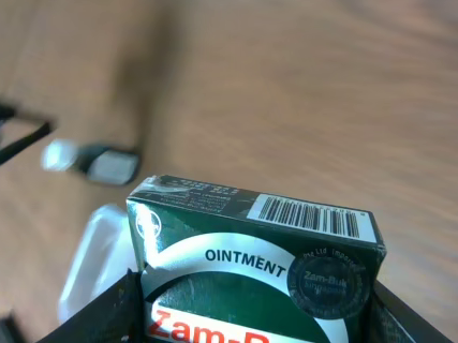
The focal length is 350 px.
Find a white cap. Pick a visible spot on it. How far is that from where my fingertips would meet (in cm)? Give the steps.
Where the fingertips would meet: pixel (250, 302), depth ≈ 9.5 cm
White cap: pixel (59, 154), depth ≈ 39.2 cm
Forward = object depth - fingertip depth = 39.2 - 9.5 = 29.7 cm
Right of the fingertips ≈ -21.6 cm
Down from the fingertips ≈ -5.7 cm
Distance = sqrt(forward^2 + right^2 + down^2) = sqrt(29.7^2 + (-21.6)^2 + (-5.7)^2) = 37.2 cm
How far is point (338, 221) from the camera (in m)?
0.085
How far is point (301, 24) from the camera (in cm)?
36.1
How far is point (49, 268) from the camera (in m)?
0.570
